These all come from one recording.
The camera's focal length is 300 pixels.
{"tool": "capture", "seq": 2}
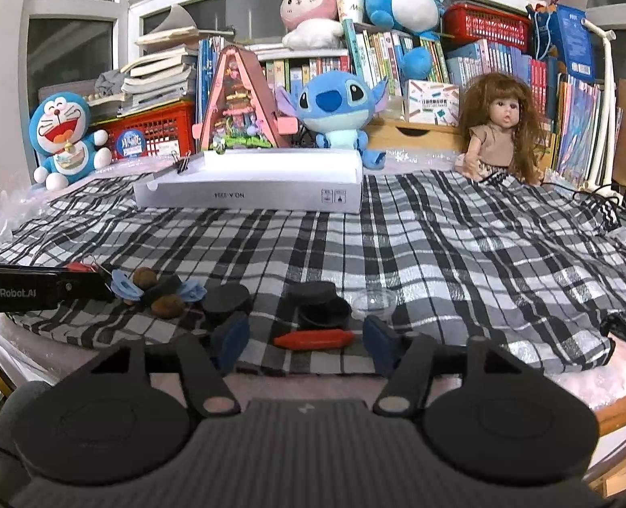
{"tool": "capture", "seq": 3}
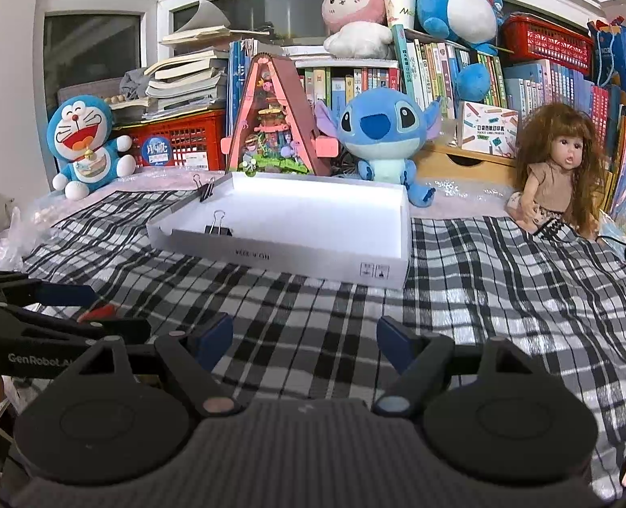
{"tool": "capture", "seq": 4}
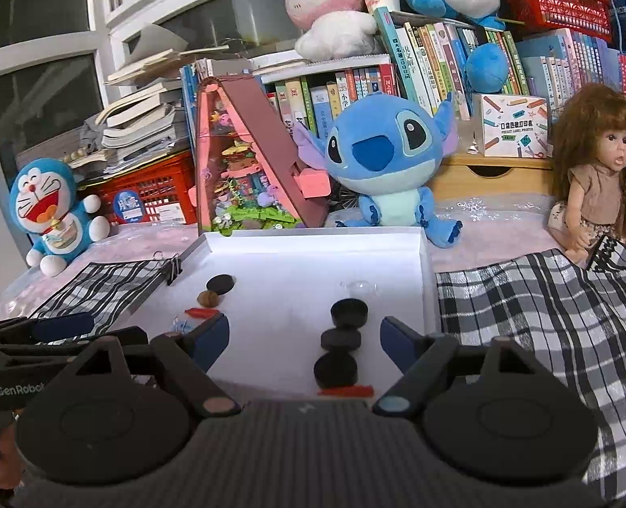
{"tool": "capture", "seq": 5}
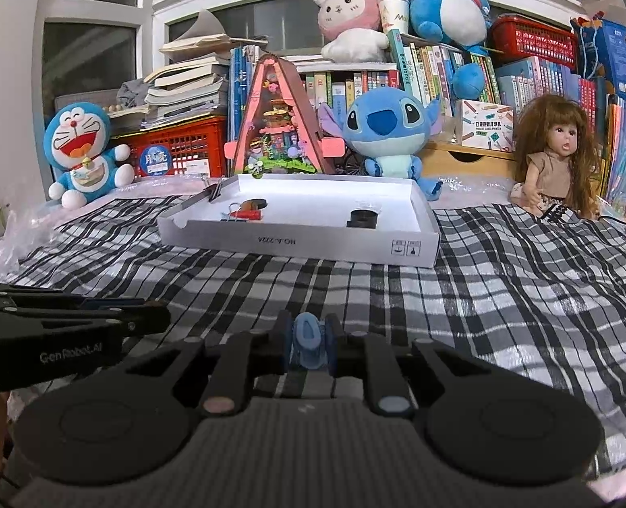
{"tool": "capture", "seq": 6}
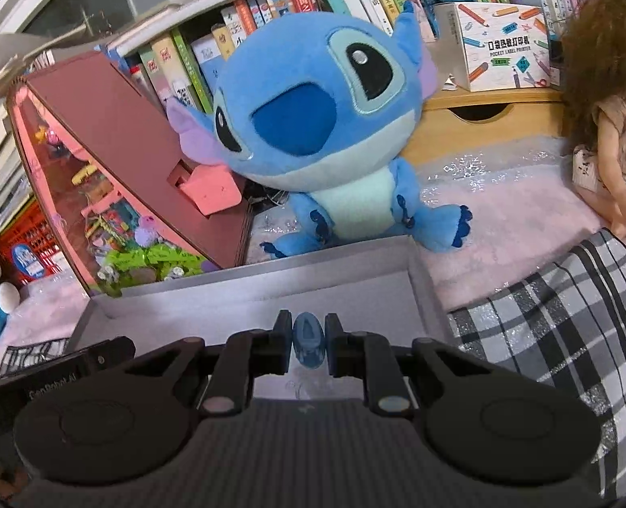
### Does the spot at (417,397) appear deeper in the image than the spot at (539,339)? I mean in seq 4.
no

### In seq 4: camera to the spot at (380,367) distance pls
22.1 cm

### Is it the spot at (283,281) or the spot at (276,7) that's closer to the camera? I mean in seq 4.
the spot at (283,281)

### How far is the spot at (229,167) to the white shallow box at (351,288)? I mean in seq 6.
12.4 cm

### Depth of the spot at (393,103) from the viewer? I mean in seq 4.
30.2 cm

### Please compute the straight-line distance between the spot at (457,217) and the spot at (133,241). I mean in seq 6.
26.4 cm

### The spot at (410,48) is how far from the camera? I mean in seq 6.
17.2 cm

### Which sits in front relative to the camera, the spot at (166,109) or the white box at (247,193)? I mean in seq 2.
the white box at (247,193)

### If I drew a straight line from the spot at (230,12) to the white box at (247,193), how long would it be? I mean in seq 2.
84.2 cm

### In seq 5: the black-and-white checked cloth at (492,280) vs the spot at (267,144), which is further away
the spot at (267,144)

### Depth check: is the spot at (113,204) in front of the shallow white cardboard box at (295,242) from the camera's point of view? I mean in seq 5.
no

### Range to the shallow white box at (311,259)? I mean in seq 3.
28.2 cm

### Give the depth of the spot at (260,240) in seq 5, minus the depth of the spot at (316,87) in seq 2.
-19.0 cm

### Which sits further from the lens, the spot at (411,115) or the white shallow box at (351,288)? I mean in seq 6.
the white shallow box at (351,288)

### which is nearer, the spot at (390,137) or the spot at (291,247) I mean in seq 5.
the spot at (291,247)

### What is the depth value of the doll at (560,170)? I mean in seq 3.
36.7 cm

